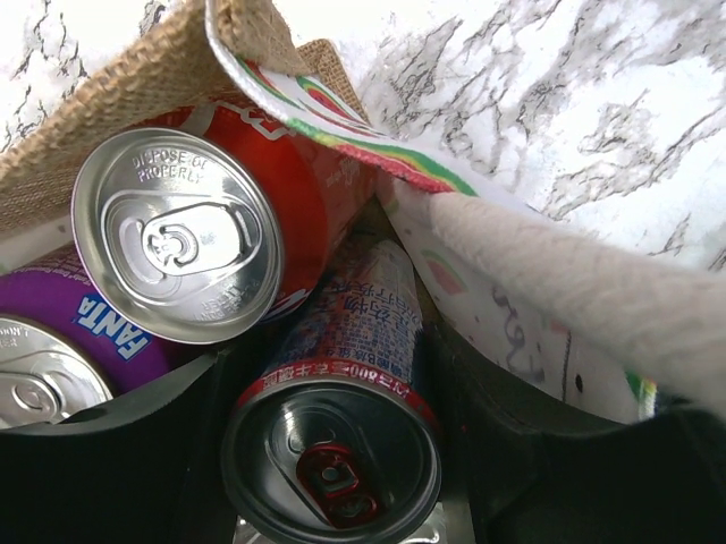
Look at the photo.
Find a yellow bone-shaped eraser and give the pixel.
not in view
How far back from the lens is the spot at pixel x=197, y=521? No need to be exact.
around 9 cm
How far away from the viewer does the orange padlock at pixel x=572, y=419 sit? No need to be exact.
not in this picture
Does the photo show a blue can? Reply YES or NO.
YES
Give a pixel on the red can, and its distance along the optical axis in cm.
x=182, y=244, 10 cm
